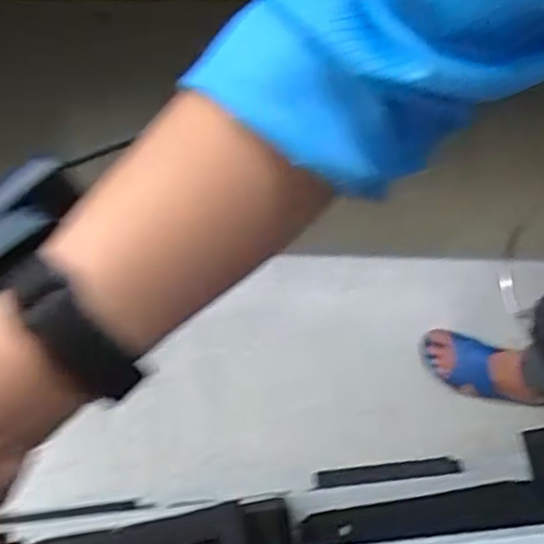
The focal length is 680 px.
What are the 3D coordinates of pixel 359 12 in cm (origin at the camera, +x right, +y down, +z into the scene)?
(3.5, -10.4, 25.9)

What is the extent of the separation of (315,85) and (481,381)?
3.534ft

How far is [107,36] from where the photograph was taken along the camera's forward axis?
1636 mm

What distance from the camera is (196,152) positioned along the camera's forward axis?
26.5 cm

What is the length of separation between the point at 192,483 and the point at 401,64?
1104 millimetres

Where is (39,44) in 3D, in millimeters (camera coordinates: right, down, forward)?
(-563, -554, 1600)

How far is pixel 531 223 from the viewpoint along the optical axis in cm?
134.8

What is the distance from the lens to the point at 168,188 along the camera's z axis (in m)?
0.27

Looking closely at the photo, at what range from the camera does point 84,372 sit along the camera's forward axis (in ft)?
0.93

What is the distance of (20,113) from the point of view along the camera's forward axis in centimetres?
179.2

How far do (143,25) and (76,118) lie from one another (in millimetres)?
388

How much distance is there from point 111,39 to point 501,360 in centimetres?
117.0

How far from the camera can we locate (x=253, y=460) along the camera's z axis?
4.215 feet

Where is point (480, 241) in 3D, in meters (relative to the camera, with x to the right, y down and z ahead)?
(0.420, -0.066, 1.361)

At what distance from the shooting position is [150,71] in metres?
1.81

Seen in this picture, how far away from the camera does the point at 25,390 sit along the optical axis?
0.892 feet

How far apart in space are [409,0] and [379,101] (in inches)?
1.65
